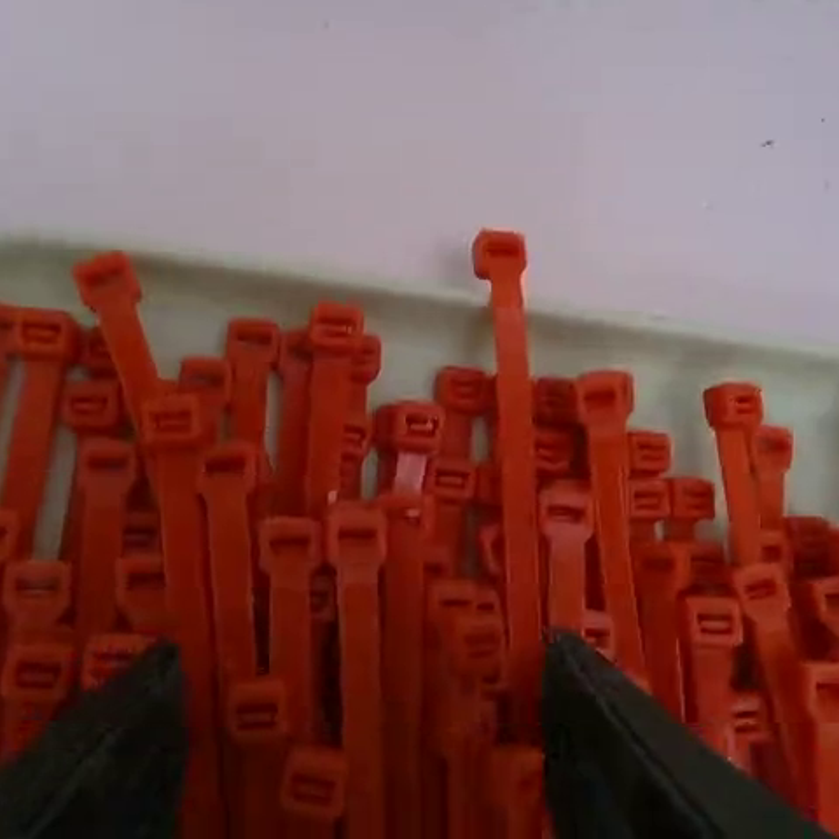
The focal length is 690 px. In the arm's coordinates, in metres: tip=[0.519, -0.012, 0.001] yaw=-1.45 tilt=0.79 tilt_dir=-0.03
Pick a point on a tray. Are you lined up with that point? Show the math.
Tray: pixel (822, 394)
Going straight down, the gripper lands at: (357, 672)
Error right in the image ≈ 0.100 m
Error up in the image ≈ 0.054 m
Image right, in the arm's axes = (cos(yaw), sin(yaw)) = (cos(-1.45), sin(-1.45)) = (0.121, -0.993)
Image up, in the arm's axes = (-sin(yaw), cos(yaw)) = (0.993, 0.121)
Move = error right × image right + error up × image up = 0.100 × (0.121, -0.993) + 0.054 × (0.993, 0.121) = (0.066, -0.093) m
New position = tip + move = (0.519, -0.012) + (0.066, -0.093) = (0.585, -0.105) m
Distance to move = √(0.066² + (-0.093)²) = 0.114 m
Lined up (within 0.02 m)? 0.114 ≥ 0.02, so no
